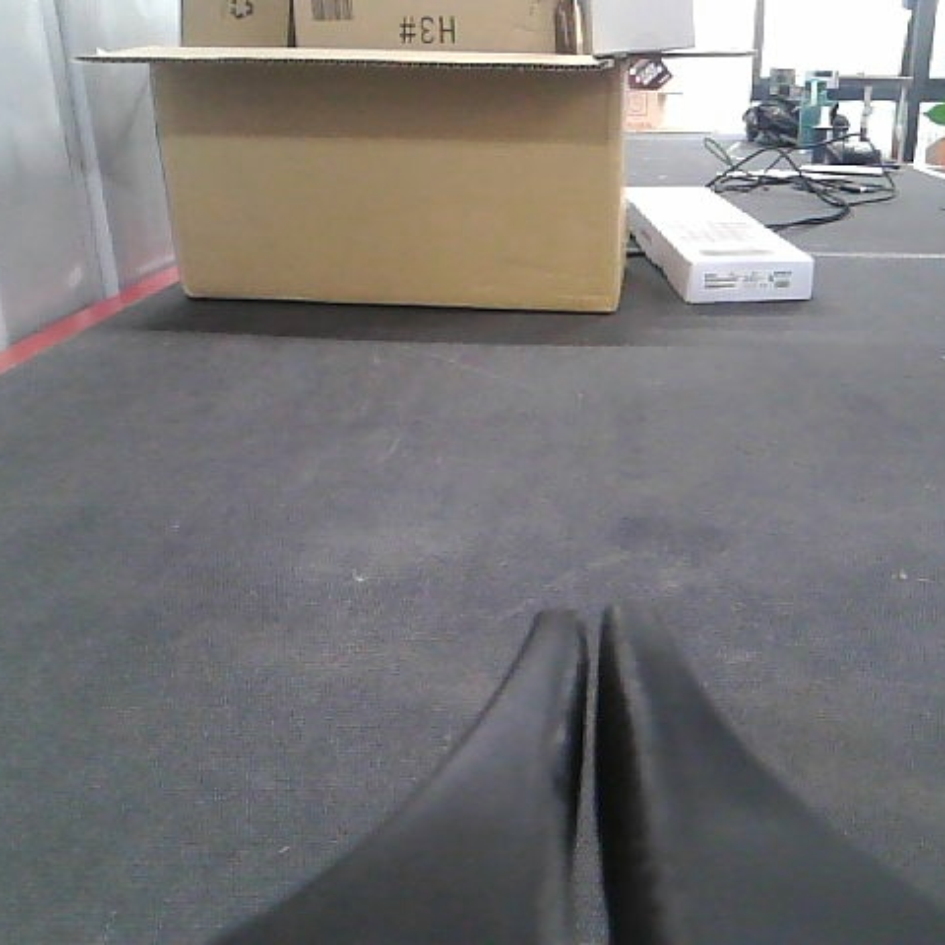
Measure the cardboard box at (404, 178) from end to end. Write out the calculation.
True size ≈ 45.2 cm
Edge pixels: (165, 172), (624, 184)
Size in pixels = sqrt((624 - 165)^2 + (184 - 172)^2) = 459 px
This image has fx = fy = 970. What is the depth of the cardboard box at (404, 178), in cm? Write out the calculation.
Distance = focal length * true size / size in pixels = 970 * 45.2 / 459 = 95.5 cm
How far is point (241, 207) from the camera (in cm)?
97.9
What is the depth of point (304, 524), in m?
0.555
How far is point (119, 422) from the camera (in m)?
0.703
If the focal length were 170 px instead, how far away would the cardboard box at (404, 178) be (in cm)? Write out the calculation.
Distance = focal length * true size / size in pixels = 170 * 45.2 / 459 = 16.7 cm
